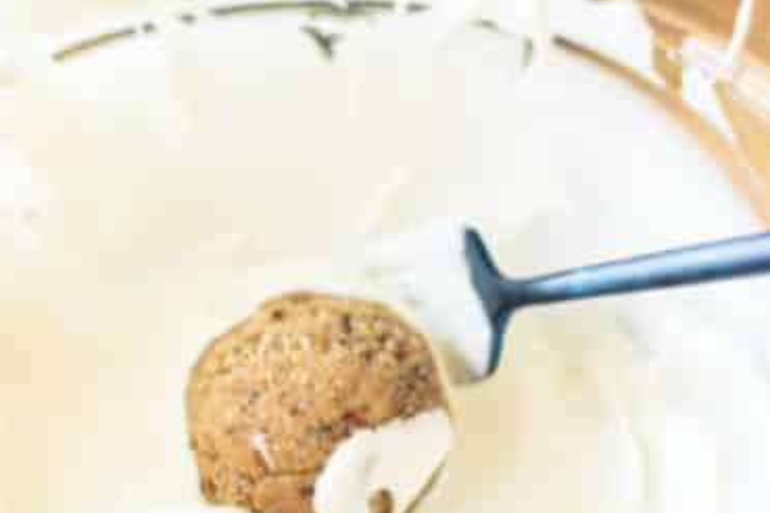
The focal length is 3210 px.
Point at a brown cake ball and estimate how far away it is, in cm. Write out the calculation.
Location: (301, 399)
Edges: (199, 478), (405, 322)
Size in pixels = √((405 − 199)² + (478 − 322)²) = 258 px
True size ≈ 2.9 cm
Distance from the camera = focal length × true size ÷ size in pixels = 3210 × 2.9 ÷ 258 = 36.1 cm
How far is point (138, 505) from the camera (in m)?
0.37
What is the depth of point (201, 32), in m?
0.40
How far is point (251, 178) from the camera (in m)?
0.40
